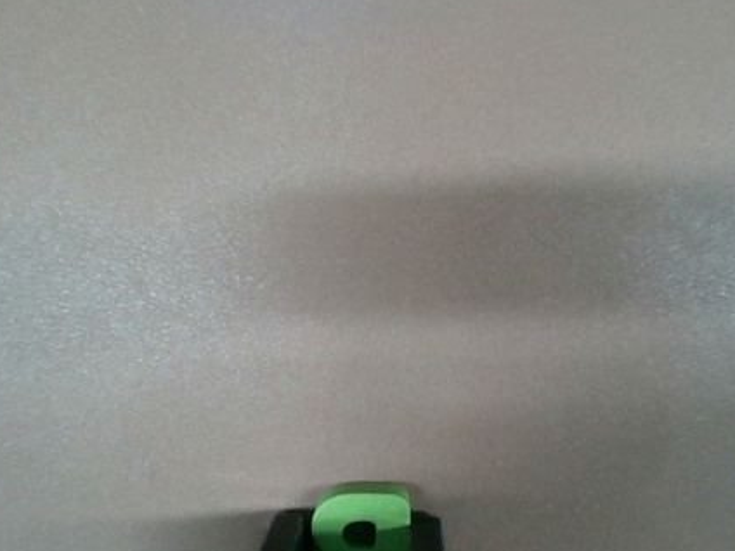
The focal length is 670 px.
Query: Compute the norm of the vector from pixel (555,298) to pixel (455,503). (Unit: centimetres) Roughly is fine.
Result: about 5 cm
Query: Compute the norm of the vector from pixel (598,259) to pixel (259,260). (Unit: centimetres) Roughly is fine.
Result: about 8 cm
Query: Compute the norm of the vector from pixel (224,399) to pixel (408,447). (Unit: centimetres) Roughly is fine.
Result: about 4 cm
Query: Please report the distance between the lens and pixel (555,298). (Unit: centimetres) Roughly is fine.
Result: about 15 cm
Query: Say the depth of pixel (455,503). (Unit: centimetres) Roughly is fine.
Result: about 15 cm
